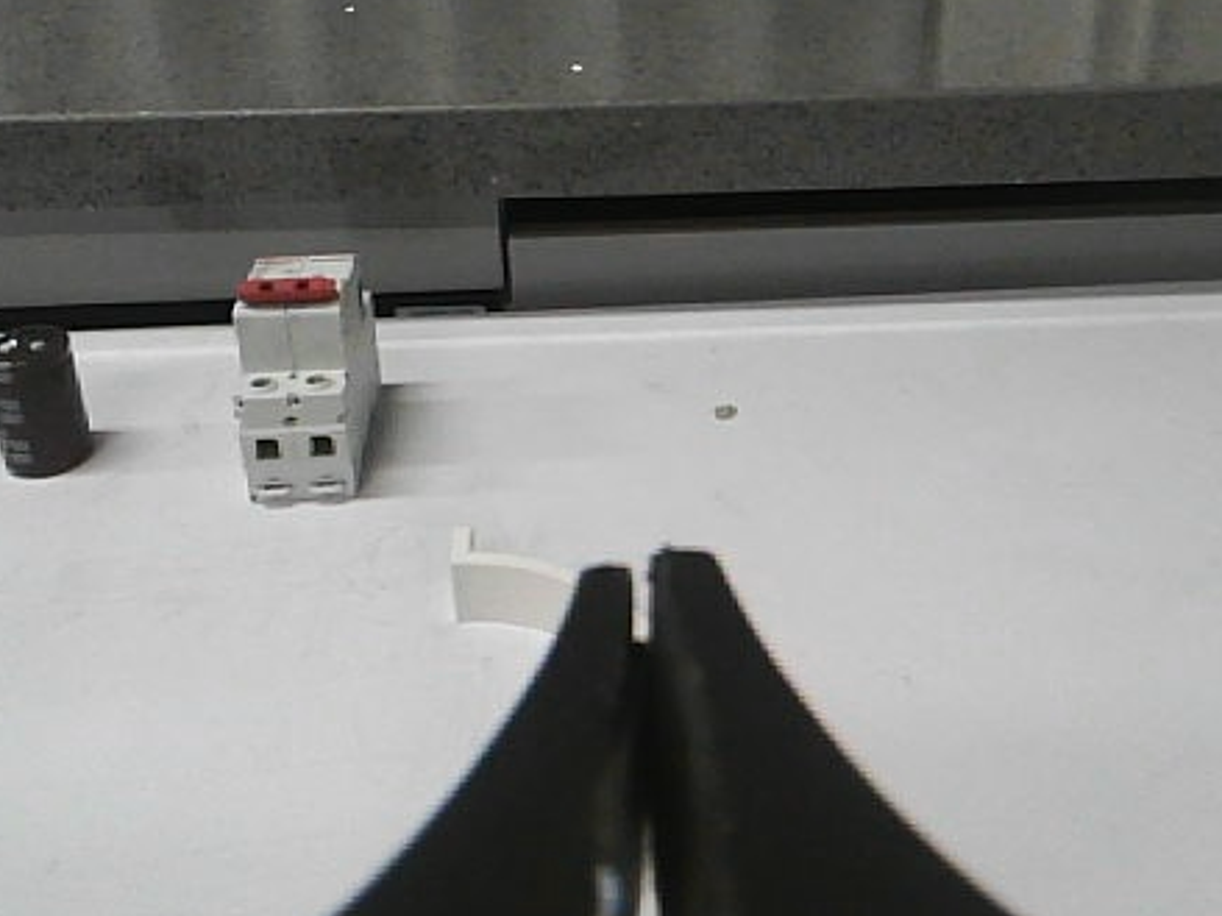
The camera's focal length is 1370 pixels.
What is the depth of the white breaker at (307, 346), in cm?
47.0
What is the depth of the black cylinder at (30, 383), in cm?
47.5
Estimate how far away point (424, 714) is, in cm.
37.7
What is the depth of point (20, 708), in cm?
38.1
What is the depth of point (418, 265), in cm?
57.9
